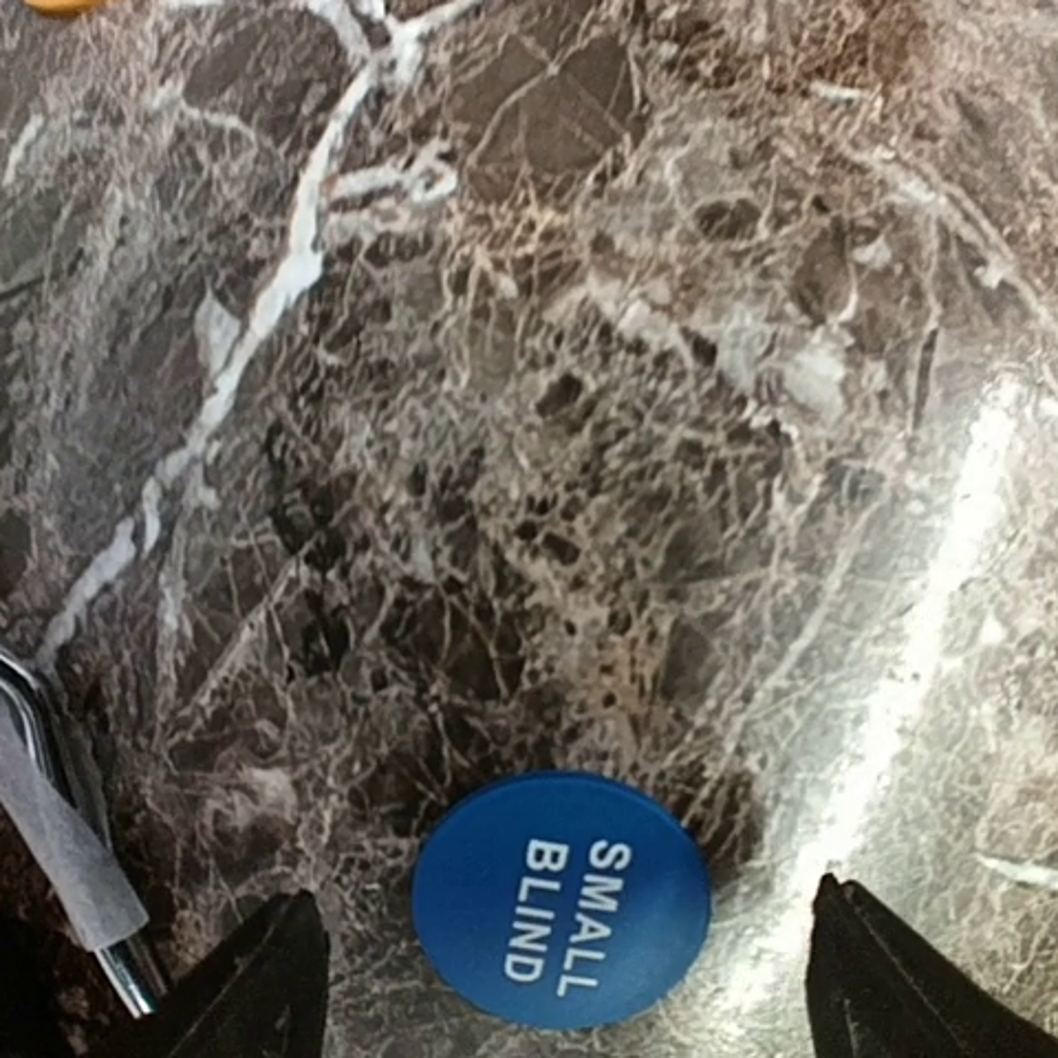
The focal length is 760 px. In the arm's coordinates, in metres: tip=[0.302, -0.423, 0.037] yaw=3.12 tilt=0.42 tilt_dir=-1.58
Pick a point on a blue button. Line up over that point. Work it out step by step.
Blue button: at (560, 887)
Where the gripper would land: (567, 877)
Error right in the picture ≈ -0.001 m
Error up in the picture ≈ -0.001 m
Picture right, in the arm's axes = (cos(yaw), sin(yaw)) = (cos(3.12), sin(3.12)) = (-1.000, 0.022)
Picture up, in the arm's axes = (-sin(yaw), cos(yaw)) = (-0.022, -1.000)
Move = error right × picture right + error up × picture up = -0.001 × (-1.000, 0.022) + (-0.001) × (-0.022, -1.000) = (0.001, 0.001) m
Goal = tip + move = (0.302, -0.423) + (0.001, 0.001) = (0.303, -0.422) m
Distance to move = √(0.001² + 0.001²) = 0.001 m
Lined up already (within 0.02 m)? 0.001 < 0.02, so yes
